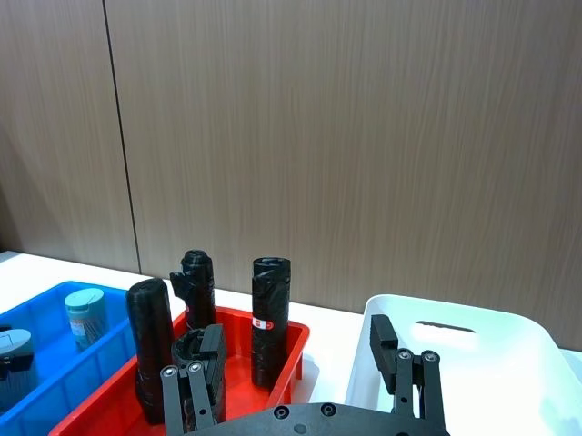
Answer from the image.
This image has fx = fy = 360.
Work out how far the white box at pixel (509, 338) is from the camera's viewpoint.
Its depth is about 42 centimeters.

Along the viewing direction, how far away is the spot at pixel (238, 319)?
49 centimeters or so.

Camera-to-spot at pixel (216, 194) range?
Close to 63 centimeters.

